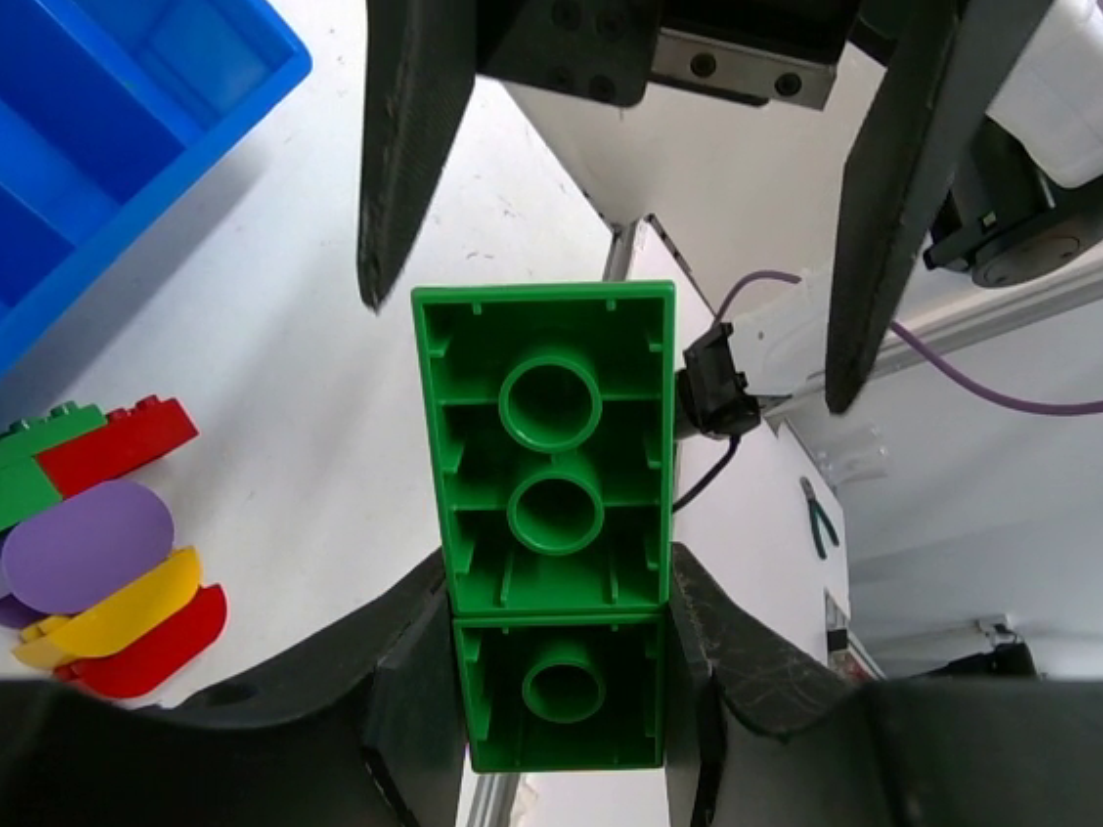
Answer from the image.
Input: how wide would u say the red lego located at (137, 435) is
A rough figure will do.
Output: 2 cm
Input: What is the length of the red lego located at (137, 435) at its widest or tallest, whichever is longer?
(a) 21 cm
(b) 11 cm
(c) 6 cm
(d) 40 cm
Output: c
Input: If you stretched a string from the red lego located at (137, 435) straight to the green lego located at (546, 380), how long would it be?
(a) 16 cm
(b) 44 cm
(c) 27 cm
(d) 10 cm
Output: c
